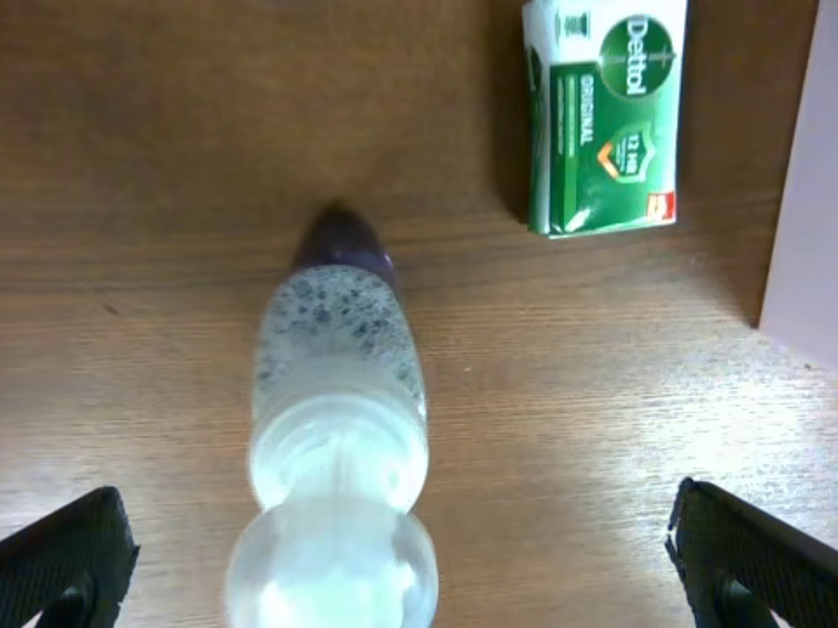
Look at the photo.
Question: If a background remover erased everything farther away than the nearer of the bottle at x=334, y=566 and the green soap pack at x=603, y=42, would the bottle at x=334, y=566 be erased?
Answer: no

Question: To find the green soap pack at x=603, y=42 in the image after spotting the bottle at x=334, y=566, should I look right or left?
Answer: right

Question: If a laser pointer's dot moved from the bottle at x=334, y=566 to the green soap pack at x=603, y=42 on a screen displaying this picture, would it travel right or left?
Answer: right

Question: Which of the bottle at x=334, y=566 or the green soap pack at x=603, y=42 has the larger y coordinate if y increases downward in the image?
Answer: the bottle

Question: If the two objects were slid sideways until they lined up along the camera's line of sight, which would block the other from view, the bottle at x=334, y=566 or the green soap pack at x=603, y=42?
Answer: the bottle

